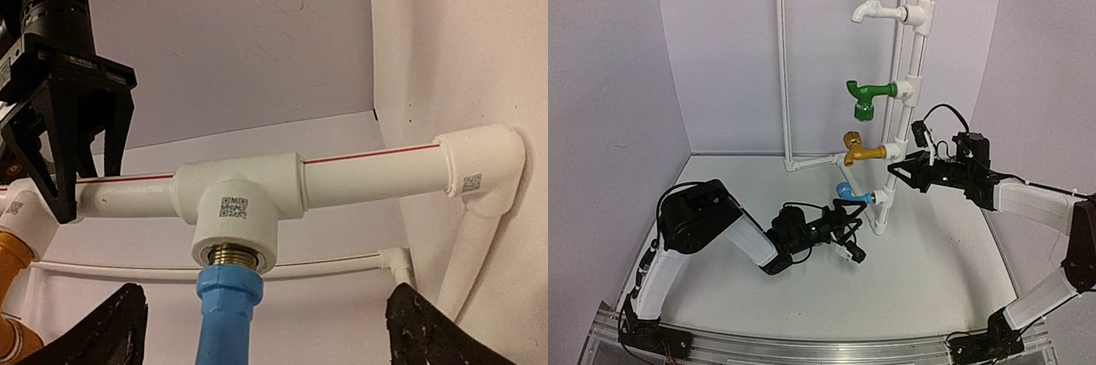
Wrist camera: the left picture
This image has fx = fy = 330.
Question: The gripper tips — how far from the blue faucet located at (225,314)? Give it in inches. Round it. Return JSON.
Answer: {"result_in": 1}

